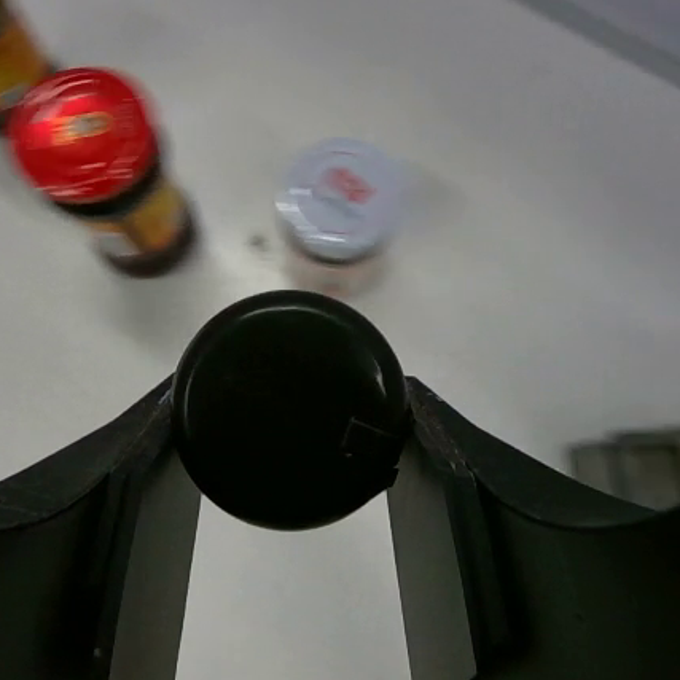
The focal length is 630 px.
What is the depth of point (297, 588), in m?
0.345
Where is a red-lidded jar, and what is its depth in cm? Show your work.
Location: (83, 136)
Endpoints: (53, 201), (160, 147)
Size in pixels = √((160 - 53)² + (201 - 147)²) = 120 px
Real size ≈ 5.2 cm
Distance = focal length × real size / size in pixels = 630 × 5.2 / 120 = 27.3 cm
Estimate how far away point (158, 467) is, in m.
0.100
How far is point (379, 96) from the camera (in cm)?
42.5
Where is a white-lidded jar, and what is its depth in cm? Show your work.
Location: (341, 195)
Endpoints: (278, 199), (394, 232)
Size in pixels = √((394 - 278)² + (232 - 199)²) = 121 px
Real size ≈ 5.9 cm
Distance = focal length × real size / size in pixels = 630 × 5.9 / 121 = 30.7 cm
